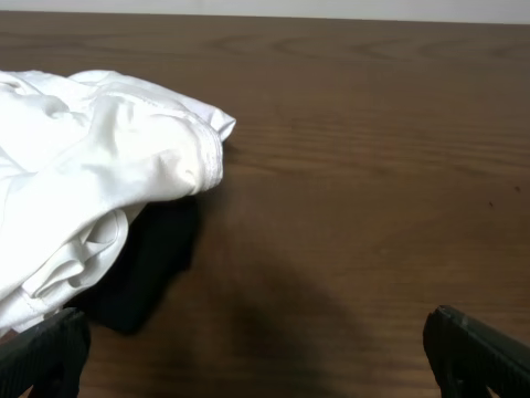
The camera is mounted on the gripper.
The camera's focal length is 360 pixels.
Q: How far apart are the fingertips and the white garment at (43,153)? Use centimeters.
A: ~18.2 cm
